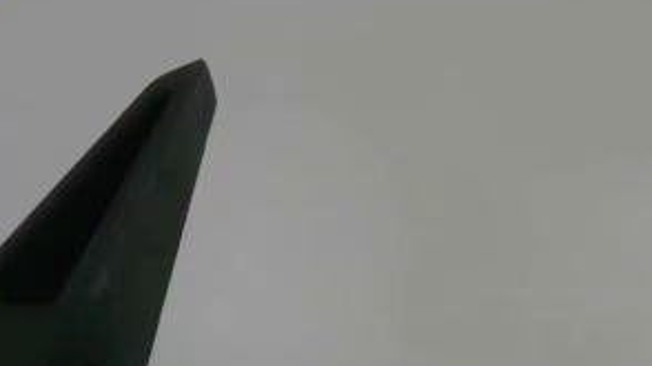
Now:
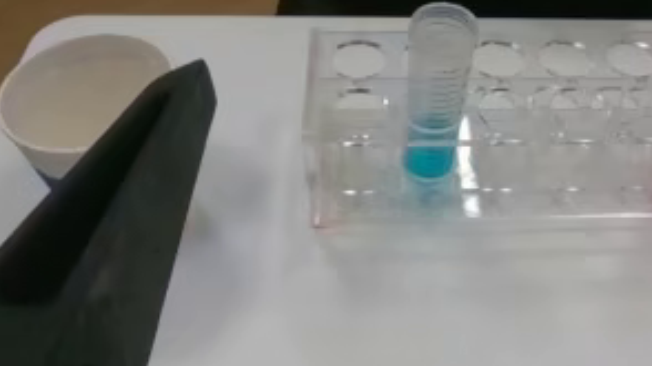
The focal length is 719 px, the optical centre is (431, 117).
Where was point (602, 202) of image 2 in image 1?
out of view
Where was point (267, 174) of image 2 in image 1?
out of view
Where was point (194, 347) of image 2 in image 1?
out of view
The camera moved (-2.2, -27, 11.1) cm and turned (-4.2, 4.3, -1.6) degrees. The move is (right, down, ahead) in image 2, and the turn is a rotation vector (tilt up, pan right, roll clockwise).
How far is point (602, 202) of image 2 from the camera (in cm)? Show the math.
Same point in image 1: out of view, so can't triangulate
Depth ≈ 39.8 cm
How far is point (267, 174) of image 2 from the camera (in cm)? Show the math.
Same point in image 1: out of view, so can't triangulate
Depth ≈ 40.1 cm
